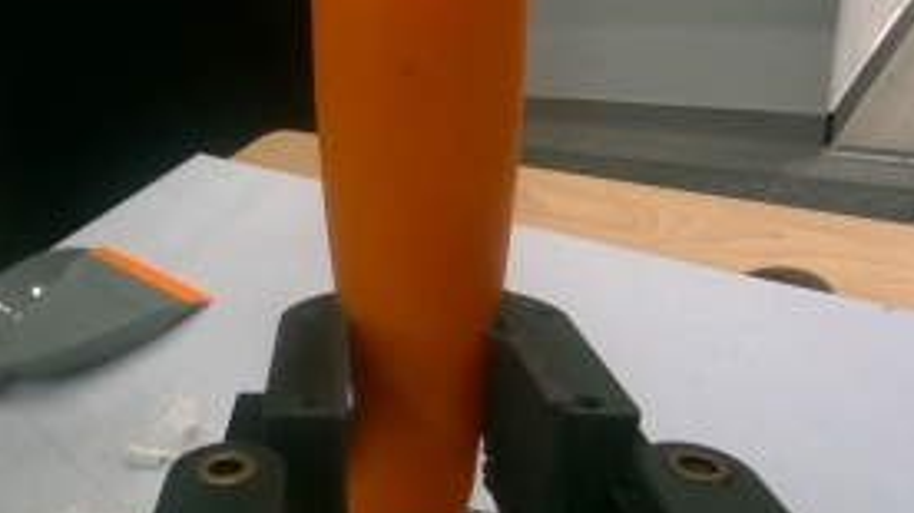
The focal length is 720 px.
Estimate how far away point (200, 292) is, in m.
0.526
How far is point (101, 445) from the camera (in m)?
0.424
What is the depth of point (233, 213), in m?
0.612
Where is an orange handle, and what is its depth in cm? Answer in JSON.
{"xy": [418, 8], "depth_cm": 7.7}
